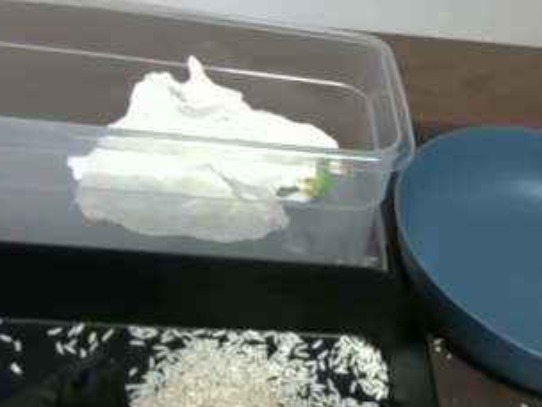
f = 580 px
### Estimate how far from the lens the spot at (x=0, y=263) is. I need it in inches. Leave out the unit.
11.0

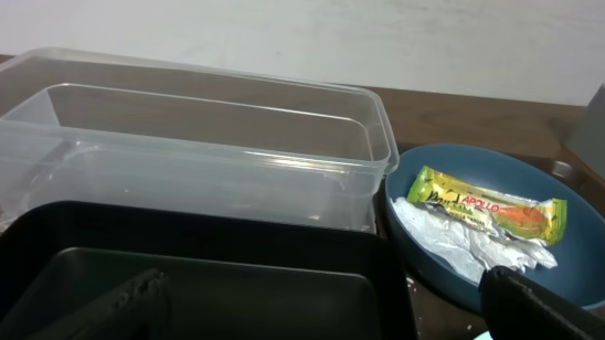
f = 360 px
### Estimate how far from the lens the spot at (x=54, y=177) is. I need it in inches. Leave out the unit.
10.4

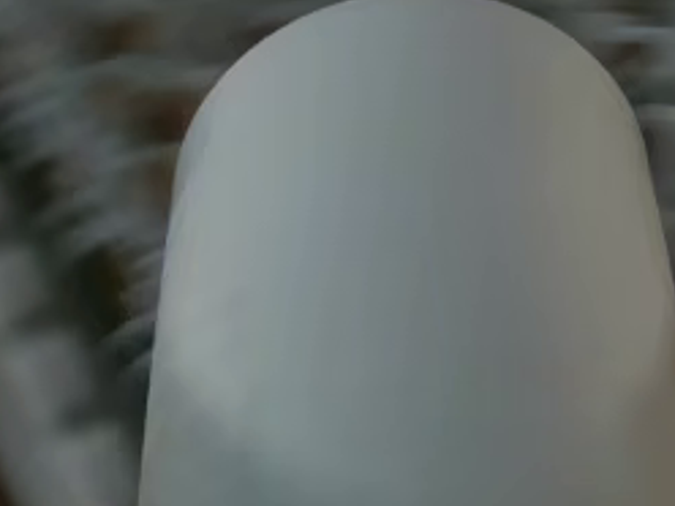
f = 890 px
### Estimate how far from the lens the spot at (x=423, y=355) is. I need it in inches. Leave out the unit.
3.0

